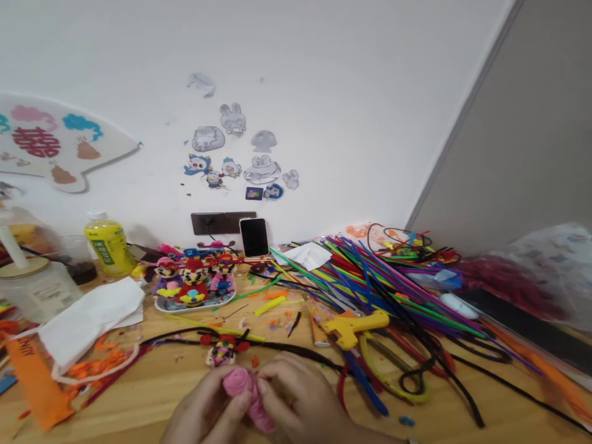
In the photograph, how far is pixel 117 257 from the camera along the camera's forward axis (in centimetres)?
39.3

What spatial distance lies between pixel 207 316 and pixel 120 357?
129 millimetres

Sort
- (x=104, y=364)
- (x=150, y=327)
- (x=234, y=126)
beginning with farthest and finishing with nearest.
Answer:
(x=234, y=126)
(x=150, y=327)
(x=104, y=364)

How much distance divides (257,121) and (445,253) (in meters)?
0.625

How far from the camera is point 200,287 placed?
0.331m

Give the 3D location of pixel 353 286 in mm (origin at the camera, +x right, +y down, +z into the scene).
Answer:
(115, 178, 434)

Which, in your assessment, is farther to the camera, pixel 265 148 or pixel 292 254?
pixel 292 254

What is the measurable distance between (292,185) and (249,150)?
0.157 meters

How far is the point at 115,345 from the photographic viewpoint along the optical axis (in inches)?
10.54

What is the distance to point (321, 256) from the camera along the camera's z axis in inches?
19.24

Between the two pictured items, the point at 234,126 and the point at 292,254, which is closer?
the point at 234,126

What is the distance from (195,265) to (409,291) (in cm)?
42.2

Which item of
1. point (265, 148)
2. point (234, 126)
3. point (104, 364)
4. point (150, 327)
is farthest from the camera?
point (265, 148)

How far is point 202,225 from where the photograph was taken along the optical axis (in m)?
0.500

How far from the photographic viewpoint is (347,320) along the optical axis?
13.25 inches

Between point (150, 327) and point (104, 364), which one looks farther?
point (150, 327)

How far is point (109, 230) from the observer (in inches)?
14.10

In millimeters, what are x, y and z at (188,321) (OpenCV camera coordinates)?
(-191, 234, 325)

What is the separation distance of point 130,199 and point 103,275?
0.249 m

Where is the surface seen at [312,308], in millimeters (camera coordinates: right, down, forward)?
(26, 203, 358)

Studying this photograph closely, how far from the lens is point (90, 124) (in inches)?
12.51

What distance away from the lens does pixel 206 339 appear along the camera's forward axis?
286mm

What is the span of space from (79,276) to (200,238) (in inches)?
10.71
